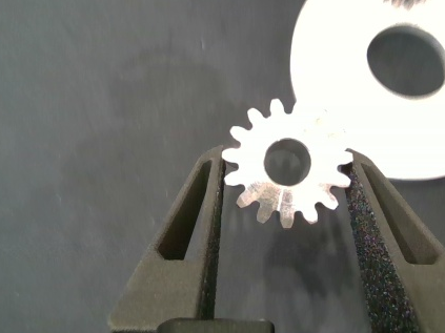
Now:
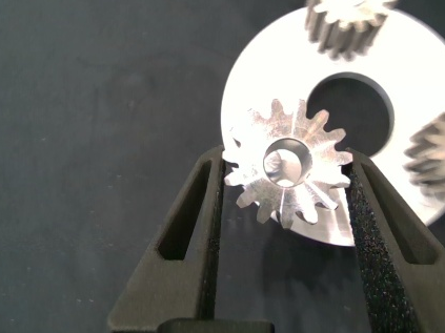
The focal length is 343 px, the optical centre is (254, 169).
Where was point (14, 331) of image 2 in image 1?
[92, 245]
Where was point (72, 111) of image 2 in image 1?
[146, 49]
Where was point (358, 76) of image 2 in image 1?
[412, 29]
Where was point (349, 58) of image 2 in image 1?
[409, 6]
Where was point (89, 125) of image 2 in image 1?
[162, 62]
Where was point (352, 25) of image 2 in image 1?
out of view
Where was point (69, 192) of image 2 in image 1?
[143, 122]
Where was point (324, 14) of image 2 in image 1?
out of view
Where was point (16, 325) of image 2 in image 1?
[94, 239]
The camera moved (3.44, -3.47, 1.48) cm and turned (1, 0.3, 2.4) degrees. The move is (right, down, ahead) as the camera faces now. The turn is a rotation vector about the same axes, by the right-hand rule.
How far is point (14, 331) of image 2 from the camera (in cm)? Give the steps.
Same point in image 1: (92, 245)
Lens distortion: small
Without the rotation = (92, 245) rotated by (-1, -0.3, -2.4) degrees = (93, 258)
Shift in x = 93 − 14 = 79 px
Pixels from centre = 93 − 254 = -161 px
Depth = (focal length × move right − pixels from centre × move ahead) ÷ shift = (343 × 3.44 − (-161) × 1.48) ÷ 79 = (1179.92 − (-238.28)) ÷ 79 = 1418.2 ÷ 79 = 18.0 cm
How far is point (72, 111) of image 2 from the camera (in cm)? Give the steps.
Same point in image 1: (146, 49)
Lens distortion: small
Without the rotation = (146, 49) rotated by (-1, -0.3, -2.4) degrees = (140, 60)
Shift in x = 140 − 72 = 68 px
Pixels from centre = 140 − 254 = -114 px
Depth = (focal length × move right − pixels from centre × move ahead) ÷ shift = (343 × 3.44 − (-114) × 1.48) ÷ 68 = (1179.92 − (-168.72)) ÷ 68 = 1348.64 ÷ 68 = 19.8 cm
